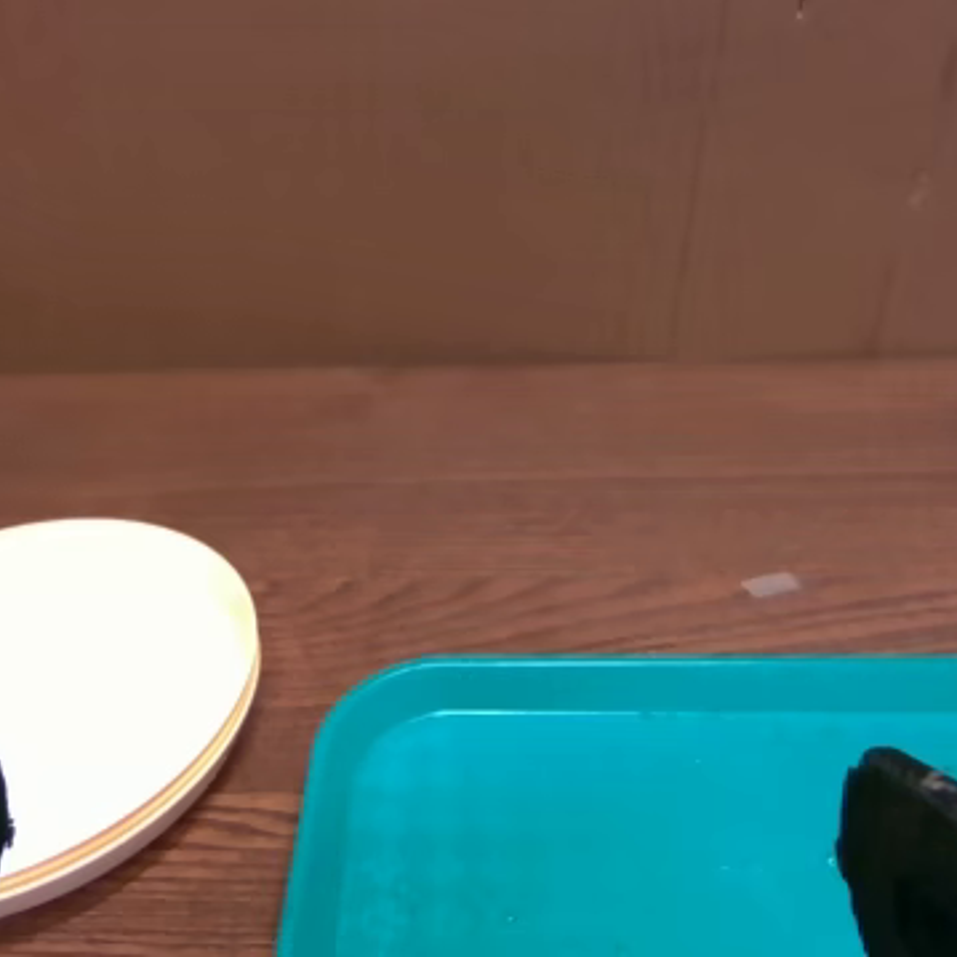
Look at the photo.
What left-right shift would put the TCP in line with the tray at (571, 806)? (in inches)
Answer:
Right: 1.9 inches.
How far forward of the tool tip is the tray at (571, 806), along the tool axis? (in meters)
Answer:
0.141 meters.
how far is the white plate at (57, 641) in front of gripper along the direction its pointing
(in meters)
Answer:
0.226 meters.
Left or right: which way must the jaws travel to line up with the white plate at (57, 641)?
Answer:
Left.
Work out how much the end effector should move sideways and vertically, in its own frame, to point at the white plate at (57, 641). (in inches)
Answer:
Left: 6.1 inches; down: 5.9 inches.
